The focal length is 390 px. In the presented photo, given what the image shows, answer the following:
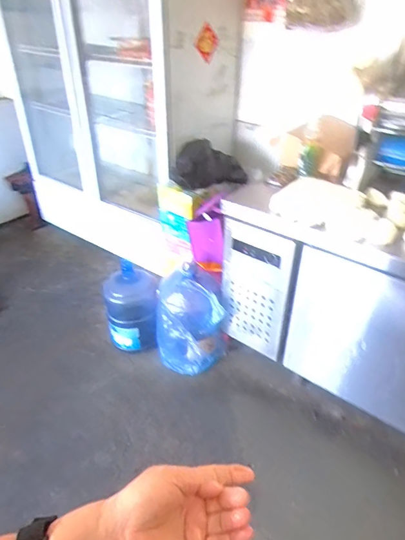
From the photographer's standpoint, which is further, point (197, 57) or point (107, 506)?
point (197, 57)

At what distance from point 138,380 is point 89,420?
0.26 m

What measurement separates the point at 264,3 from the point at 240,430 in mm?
1900

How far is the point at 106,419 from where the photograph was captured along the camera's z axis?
1.64 metres

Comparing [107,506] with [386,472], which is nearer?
[107,506]

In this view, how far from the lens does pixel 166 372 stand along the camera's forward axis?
1.77m

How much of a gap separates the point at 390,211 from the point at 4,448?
1601 mm

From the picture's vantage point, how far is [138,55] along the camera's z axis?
90.86 inches

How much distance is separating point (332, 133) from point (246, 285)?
66.2 centimetres

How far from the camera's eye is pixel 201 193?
1.74 meters

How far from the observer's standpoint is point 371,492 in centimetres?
127.9

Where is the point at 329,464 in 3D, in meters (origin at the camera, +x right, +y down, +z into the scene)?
(0.439, 0.672, 1.359)

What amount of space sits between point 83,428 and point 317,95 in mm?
2020

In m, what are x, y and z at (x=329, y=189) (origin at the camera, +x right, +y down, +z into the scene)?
(0.435, -0.277, 1.347)

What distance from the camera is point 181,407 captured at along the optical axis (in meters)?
1.67

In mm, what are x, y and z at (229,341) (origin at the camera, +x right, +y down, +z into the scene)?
(131, 349, 1928)

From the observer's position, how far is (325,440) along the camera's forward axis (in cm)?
145.8

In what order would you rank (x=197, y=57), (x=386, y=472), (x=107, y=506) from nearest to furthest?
(x=107, y=506) < (x=386, y=472) < (x=197, y=57)

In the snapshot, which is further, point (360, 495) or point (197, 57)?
point (197, 57)

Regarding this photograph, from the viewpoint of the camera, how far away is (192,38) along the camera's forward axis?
67.26 inches

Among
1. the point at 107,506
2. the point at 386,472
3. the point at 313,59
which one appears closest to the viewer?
the point at 107,506

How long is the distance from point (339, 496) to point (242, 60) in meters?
1.97

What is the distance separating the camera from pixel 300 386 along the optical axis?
5.565ft
